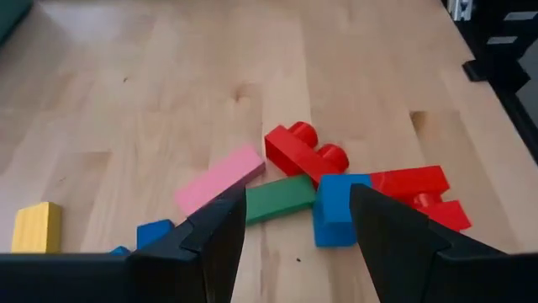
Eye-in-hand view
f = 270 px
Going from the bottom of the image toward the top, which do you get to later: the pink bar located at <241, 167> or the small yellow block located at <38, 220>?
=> The pink bar.
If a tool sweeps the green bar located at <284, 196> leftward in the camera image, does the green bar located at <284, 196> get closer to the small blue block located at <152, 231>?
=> Yes.
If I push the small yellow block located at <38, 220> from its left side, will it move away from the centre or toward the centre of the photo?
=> Toward the centre.
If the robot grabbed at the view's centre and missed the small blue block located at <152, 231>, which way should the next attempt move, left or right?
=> Left.
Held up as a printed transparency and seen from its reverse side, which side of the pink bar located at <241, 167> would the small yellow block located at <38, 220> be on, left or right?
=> Right.
